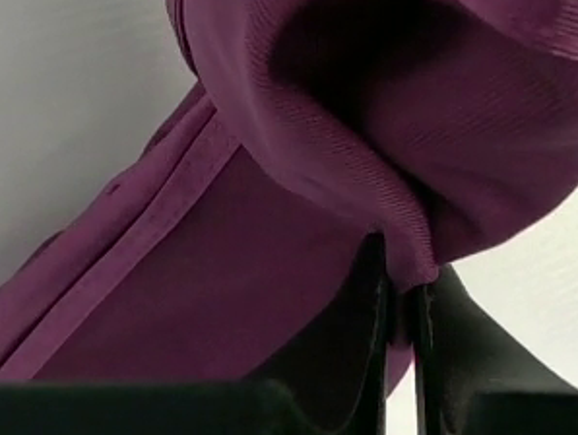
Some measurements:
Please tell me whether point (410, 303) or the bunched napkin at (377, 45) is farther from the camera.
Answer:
Point (410, 303)
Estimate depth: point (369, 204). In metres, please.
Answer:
0.103m
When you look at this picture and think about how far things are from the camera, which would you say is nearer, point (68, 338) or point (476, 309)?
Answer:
Point (476, 309)
